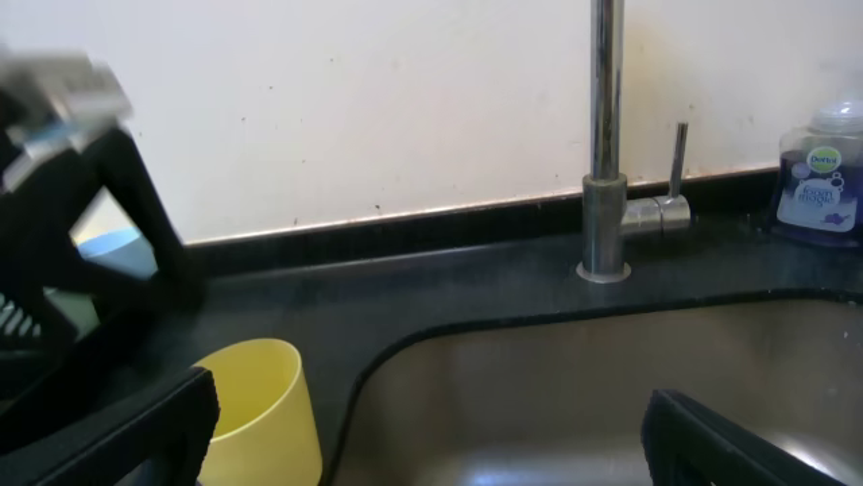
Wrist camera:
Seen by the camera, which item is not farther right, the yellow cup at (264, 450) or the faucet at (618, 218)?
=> the yellow cup
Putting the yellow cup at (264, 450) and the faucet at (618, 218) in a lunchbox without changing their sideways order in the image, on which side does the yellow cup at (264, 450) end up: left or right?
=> left
